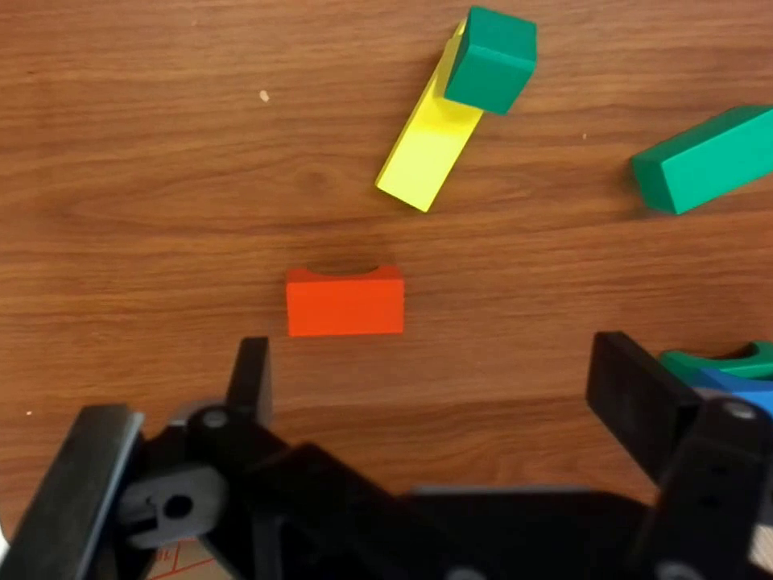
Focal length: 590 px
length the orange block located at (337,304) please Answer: About 6.1 centimeters.
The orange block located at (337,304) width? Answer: About 3.2 centimeters.
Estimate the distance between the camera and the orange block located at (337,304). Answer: About 31.2 centimeters.
